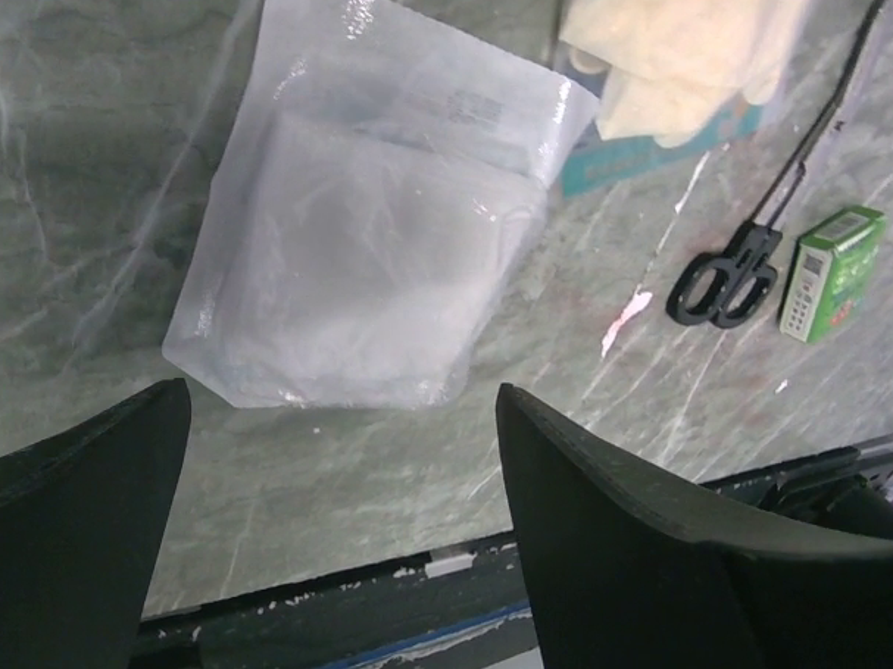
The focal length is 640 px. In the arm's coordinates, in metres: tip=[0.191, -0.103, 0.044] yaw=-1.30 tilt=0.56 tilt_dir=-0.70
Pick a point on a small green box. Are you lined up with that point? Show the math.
Small green box: at (837, 249)
Going straight down, the gripper lands at: (288, 327)
Error right in the image ≈ 0.239 m
Error up in the image ≈ -0.022 m (measured in the arm's xy plane; from this camera angle, the point appears above the landing spot)
Image right, in the arm's axes = (cos(yaw), sin(yaw)) = (cos(-1.30), sin(-1.30)) = (0.267, -0.964)
Image up, in the arm's axes = (-sin(yaw), cos(yaw)) = (0.964, 0.267)
Move = error right * image right + error up * image up = 0.239 * (0.267, -0.964) + (-0.022) * (0.964, 0.267) = (0.043, -0.236) m
Target = tip + move = (0.191, -0.103) + (0.043, -0.236) = (0.234, -0.339) m
Distance to move = sqrt(0.043^2 + (-0.236)^2) = 0.240 m
Lined up (within 0.02 m)? 0.240 >= 0.02, so no
